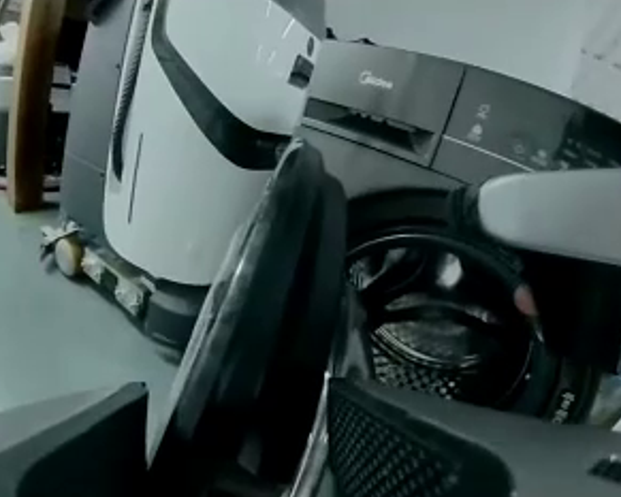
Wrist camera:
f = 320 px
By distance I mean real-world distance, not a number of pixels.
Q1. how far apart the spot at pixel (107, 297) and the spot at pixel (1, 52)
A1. Roughly 145.6 centimetres.

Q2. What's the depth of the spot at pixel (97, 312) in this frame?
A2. Roughly 89.3 centimetres.

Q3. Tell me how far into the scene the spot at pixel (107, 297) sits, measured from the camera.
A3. Roughly 96.0 centimetres.

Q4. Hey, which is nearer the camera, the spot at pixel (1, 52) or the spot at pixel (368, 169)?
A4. The spot at pixel (368, 169).

